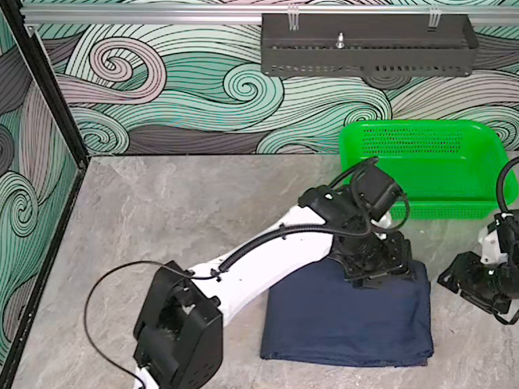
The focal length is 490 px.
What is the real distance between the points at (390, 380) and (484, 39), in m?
0.727
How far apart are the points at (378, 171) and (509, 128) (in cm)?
71.1
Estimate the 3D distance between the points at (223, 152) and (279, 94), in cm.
22.8
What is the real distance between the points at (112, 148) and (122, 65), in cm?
26.6
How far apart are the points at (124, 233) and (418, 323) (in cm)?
65.3
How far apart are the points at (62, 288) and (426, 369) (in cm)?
73.0
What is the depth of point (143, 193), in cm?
117.6
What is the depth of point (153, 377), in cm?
55.4
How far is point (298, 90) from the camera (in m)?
1.150
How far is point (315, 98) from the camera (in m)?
1.173
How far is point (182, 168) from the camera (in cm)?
123.2
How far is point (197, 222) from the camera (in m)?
1.120
